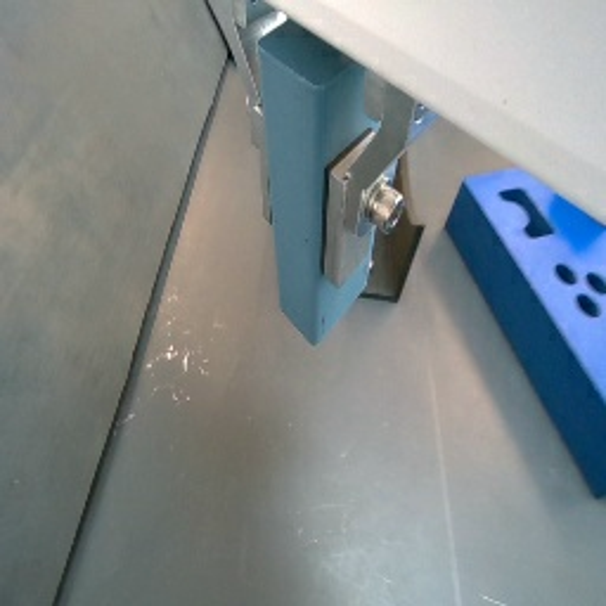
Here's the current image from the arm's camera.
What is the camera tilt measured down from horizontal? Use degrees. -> 52°
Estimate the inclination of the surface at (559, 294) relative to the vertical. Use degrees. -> 90°
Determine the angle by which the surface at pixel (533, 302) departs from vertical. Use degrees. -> 0°
